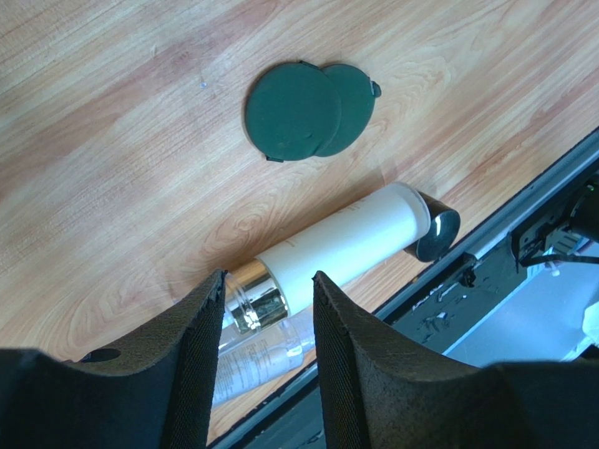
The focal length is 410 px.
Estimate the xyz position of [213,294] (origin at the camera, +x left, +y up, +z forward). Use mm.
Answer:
(25, -20, 117)

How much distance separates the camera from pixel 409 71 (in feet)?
0.847

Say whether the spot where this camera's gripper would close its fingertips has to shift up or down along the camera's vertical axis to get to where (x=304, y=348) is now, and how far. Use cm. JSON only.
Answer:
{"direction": "down", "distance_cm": 6.4}

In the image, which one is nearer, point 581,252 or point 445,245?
point 445,245

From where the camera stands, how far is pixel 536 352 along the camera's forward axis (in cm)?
68.9

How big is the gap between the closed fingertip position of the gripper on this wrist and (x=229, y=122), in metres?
0.096

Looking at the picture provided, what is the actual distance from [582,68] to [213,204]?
346mm

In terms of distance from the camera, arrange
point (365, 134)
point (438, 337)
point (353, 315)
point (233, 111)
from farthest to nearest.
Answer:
1. point (438, 337)
2. point (365, 134)
3. point (233, 111)
4. point (353, 315)

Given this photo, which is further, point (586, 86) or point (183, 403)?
point (586, 86)

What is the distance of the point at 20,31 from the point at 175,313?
12.7 cm

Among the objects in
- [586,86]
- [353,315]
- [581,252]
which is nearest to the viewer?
[353,315]

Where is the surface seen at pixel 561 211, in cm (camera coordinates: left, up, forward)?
(-28.3, 1.4, 45.7)

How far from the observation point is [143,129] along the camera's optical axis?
0.184m

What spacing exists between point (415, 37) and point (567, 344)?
752mm

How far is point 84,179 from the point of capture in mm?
180

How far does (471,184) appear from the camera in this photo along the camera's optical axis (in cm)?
35.6

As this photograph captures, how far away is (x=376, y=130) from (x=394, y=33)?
0.057 meters

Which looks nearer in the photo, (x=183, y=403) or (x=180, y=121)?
(x=183, y=403)

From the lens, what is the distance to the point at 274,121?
213 millimetres

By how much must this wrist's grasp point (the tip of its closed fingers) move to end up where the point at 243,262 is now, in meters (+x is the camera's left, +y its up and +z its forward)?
(0.025, -0.004, 0.107)

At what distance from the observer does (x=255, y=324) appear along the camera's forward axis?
0.228 m

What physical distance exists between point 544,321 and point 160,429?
0.699 metres

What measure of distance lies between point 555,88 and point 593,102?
78mm

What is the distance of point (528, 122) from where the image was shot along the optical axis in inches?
14.17

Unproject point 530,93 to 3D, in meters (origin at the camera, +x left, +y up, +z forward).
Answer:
(-0.186, 0.106, 0.340)

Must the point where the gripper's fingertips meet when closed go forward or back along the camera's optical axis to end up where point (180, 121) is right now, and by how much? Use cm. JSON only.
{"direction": "forward", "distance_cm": 4.4}

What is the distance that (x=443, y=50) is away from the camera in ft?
0.874
